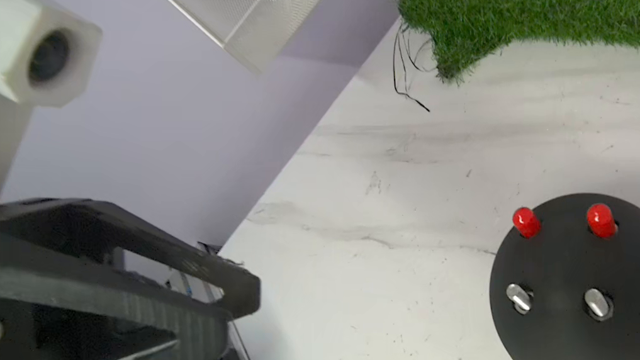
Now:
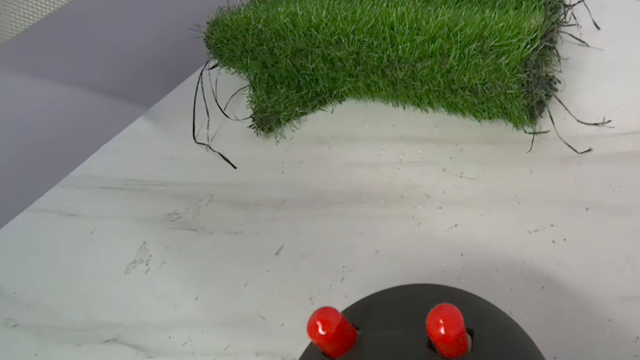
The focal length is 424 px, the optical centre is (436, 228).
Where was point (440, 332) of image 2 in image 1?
[595, 220]
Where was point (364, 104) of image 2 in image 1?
[528, 44]
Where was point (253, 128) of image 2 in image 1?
[439, 77]
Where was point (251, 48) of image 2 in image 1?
[434, 10]
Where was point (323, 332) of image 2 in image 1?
[522, 222]
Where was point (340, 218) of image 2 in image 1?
[513, 145]
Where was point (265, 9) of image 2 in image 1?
out of view
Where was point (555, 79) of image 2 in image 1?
out of view
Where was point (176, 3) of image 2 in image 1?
out of view
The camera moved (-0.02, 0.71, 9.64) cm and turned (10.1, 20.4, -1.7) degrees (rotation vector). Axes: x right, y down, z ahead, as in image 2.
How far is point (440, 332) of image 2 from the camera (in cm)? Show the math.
Match in image 1: (595, 220)
Lens distortion: small, but non-square pixels can throw off triangulation
Depth: about 12.9 cm
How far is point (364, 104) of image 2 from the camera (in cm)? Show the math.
Match in image 1: (528, 44)
Lens distortion: small, but non-square pixels can throw off triangulation
Depth: about 40.0 cm
